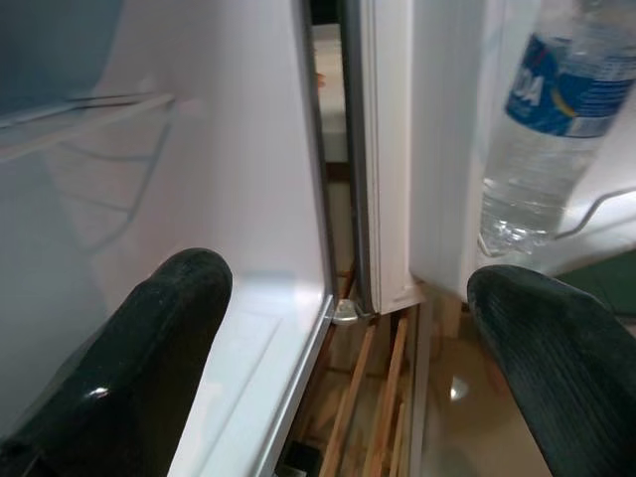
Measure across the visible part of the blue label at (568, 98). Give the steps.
Physical size ≈ 4.6 cm
Opposite edges: (560, 135), (576, 63)
Apparent size = √((576 − 560)² + (135 − 63)²) = 74 px
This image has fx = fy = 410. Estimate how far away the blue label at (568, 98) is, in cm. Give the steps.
Depth = focal length × physical size / apparent size = 410 × 4.6 / 74 = 25.5 cm
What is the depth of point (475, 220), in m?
0.28
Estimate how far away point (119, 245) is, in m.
0.37
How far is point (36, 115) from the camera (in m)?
0.30
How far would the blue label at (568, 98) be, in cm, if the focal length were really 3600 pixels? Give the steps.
Depth = focal length × physical size / apparent size = 3600 × 4.6 / 74 = 223.8 cm
